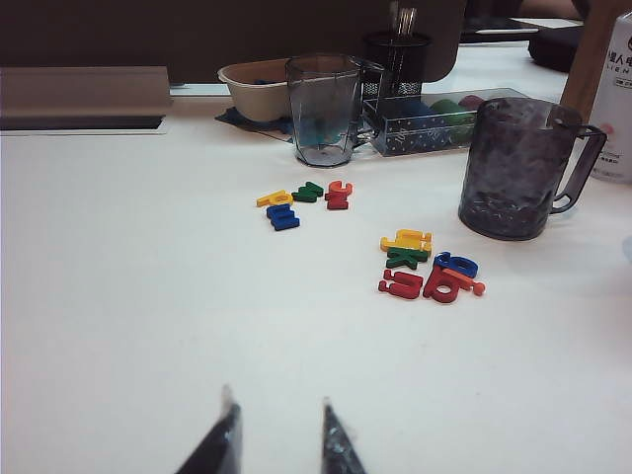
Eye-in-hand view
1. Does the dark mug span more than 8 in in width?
No.
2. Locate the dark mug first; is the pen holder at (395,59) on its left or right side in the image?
Left.
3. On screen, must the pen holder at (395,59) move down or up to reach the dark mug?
Down.
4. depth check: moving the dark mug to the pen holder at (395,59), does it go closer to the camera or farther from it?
Farther.
